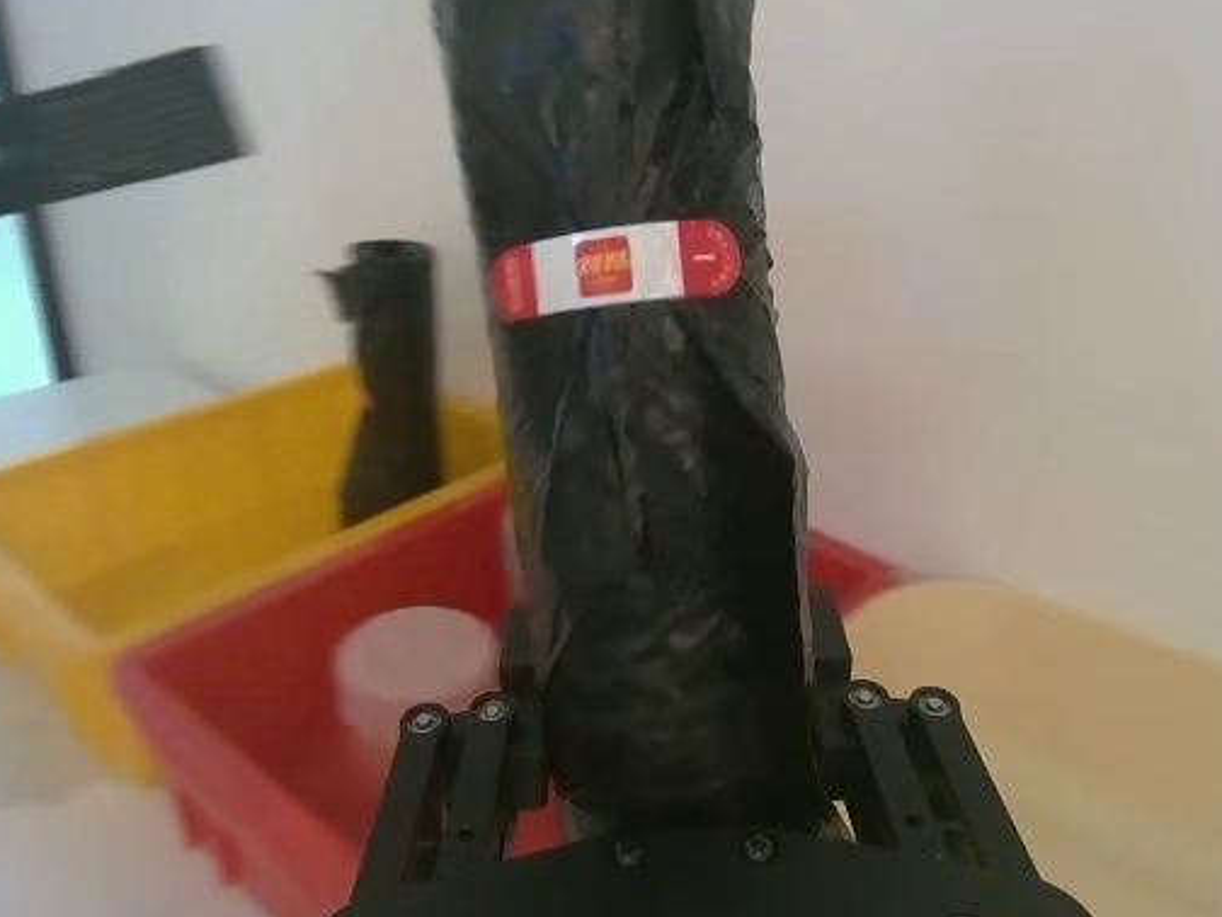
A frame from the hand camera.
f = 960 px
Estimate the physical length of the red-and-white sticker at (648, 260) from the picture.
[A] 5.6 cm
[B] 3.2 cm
[B]
